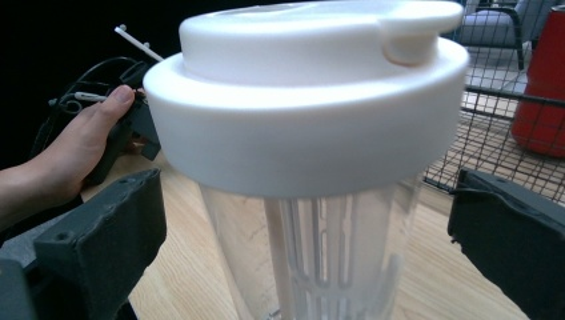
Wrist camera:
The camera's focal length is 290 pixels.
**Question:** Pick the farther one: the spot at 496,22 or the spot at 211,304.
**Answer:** spot at 496,22

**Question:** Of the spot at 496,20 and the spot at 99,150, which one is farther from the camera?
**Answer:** spot at 496,20

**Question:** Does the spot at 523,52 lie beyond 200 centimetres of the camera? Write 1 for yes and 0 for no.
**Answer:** 1

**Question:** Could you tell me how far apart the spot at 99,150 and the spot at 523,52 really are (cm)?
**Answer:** 356.2

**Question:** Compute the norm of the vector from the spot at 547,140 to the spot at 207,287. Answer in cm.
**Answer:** 35.2

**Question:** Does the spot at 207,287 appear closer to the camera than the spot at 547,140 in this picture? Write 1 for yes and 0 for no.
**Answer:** 1

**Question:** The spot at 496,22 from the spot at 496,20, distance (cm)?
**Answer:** 1.3

